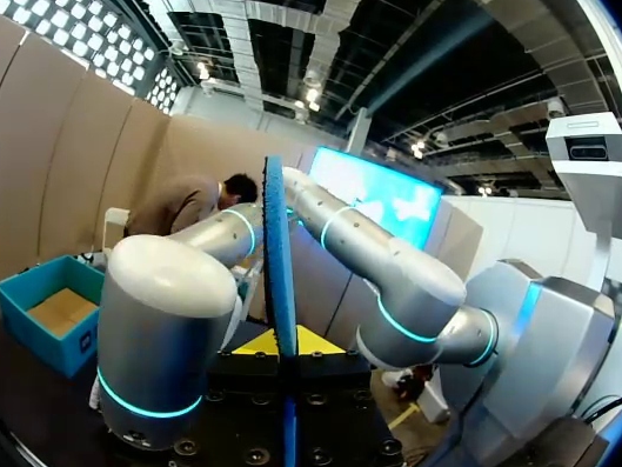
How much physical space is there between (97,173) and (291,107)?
19.248ft

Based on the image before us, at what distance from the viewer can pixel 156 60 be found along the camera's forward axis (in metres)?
4.491

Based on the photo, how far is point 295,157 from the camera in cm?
226.8

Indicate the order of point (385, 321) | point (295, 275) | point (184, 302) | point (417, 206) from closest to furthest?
point (184, 302) → point (385, 321) → point (417, 206) → point (295, 275)

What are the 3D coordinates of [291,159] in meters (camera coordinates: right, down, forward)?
(-0.182, -0.698, 2.268)

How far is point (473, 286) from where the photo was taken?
0.492 metres

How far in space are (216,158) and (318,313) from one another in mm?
1836

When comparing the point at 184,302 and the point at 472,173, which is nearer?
the point at 184,302

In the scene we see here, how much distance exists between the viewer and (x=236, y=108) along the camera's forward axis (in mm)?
6657

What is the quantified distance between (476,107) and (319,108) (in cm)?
431.3

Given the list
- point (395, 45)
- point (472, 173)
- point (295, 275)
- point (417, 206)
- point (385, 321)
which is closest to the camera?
point (385, 321)

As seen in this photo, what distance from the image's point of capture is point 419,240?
179.7 centimetres

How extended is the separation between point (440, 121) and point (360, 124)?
206.5 centimetres

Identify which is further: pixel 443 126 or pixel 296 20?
pixel 443 126

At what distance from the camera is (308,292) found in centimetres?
229.6

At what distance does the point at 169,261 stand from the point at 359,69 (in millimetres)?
5925

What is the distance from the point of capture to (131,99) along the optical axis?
1.761 metres

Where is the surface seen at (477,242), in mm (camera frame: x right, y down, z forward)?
(2039, 116, 2532)

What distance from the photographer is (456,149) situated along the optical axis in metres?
5.868

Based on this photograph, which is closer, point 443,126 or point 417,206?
point 417,206

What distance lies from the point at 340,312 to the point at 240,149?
1.866 metres

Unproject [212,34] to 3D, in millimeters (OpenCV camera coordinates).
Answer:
(-2158, -4609, 4025)

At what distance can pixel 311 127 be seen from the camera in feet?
22.890
